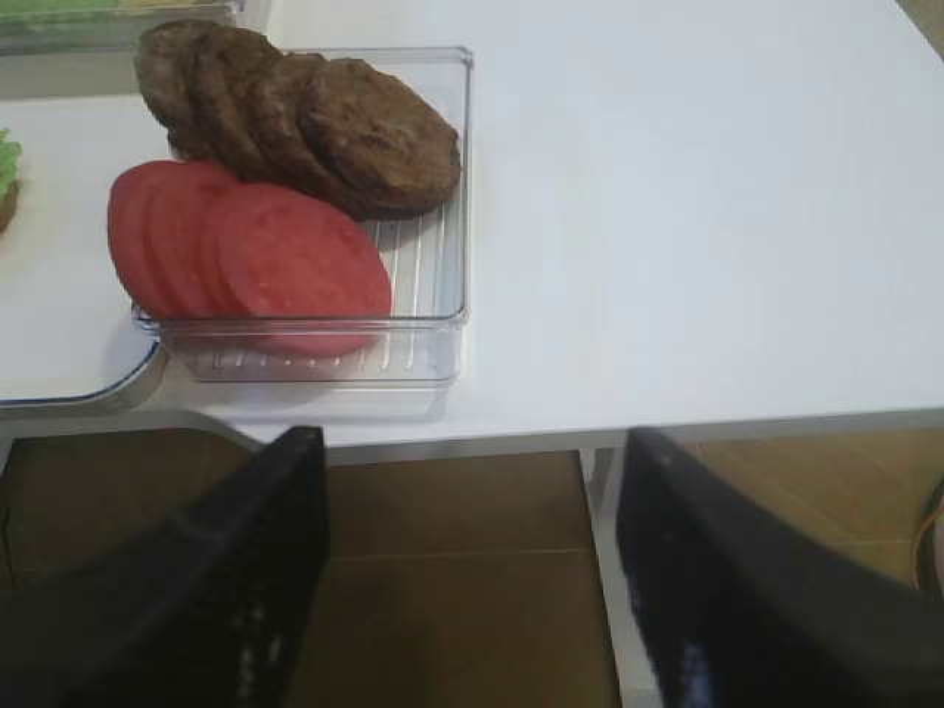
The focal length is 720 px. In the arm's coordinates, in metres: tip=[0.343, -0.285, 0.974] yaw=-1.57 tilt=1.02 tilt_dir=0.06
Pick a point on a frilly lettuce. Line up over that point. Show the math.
Frilly lettuce: pixel (11, 151)
Going straight down, the gripper lands at: (511, 678)
Error right in the picture: about -0.258 m
Error up in the picture: about 0.254 m
Picture right, in the arm's axes = (cos(yaw), sin(yaw)) = (cos(-1.57), sin(-1.57)) = (0.001, -1.000)
Picture up, in the arm's axes = (-sin(yaw), cos(yaw)) = (1.000, 0.001)
Move = error right * picture right + error up * picture up = -0.258 * (0.001, -1.000) + 0.254 * (1.000, 0.001) = (0.254, 0.258) m
Target = tip + move = (0.343, -0.285) + (0.254, 0.258) = (0.597, -0.027) m
Length of the move = sqrt(0.254^2 + 0.258^2) = 0.362 m
Lined up to begin with (within 0.02 m)? 0.362 >= 0.02, so no
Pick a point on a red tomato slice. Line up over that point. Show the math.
Red tomato slice: pixel (133, 191)
Going straight down, the gripper lands at: (511, 678)
Error right in the picture: about -0.144 m
Error up in the picture: about 0.165 m
Picture right, in the arm's axes = (cos(yaw), sin(yaw)) = (cos(-1.57), sin(-1.57)) = (0.001, -1.000)
Picture up, in the arm's axes = (-sin(yaw), cos(yaw)) = (1.000, 0.001)
Move = error right * picture right + error up * picture up = -0.144 * (0.001, -1.000) + 0.165 * (1.000, 0.001) = (0.165, 0.144) m
Target = tip + move = (0.343, -0.285) + (0.165, 0.144) = (0.508, -0.141) m
Length of the move = sqrt(0.165^2 + 0.144^2) = 0.219 m
Lined up to begin with (within 0.02 m)? 0.219 >= 0.02, so no
